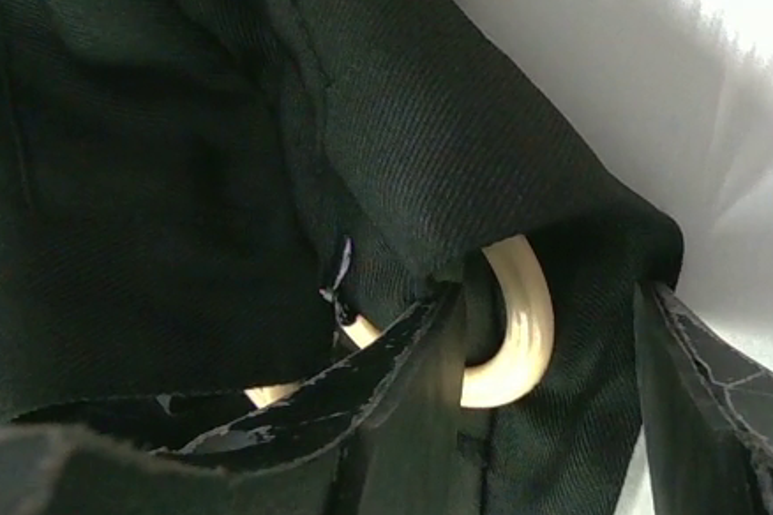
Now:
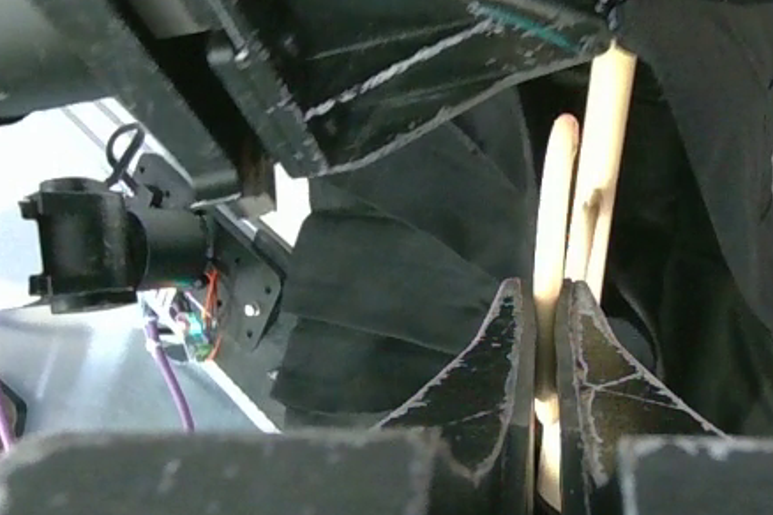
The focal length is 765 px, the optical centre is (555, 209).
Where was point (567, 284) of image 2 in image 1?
moved
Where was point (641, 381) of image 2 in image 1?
on the gripper
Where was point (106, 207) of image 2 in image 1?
out of view
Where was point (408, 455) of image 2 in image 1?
on the gripper
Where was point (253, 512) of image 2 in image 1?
on the gripper
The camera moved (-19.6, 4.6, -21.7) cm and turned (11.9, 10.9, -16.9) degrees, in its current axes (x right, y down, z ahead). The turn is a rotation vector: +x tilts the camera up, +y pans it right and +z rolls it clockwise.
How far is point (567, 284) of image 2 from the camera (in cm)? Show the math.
Match in image 1: it moved, so can't triangulate
Depth ≈ 13.7 cm
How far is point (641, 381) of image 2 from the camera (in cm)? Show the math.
Match in image 1: it moves with the camera, so can't triangulate
Depth ≈ 9.3 cm
